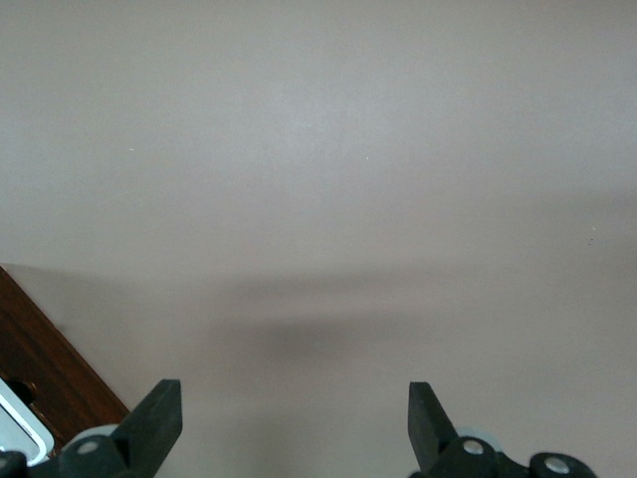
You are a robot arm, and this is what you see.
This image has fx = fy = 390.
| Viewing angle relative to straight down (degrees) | 10 deg |
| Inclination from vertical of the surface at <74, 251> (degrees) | 90 deg |
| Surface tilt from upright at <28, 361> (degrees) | 0 deg |
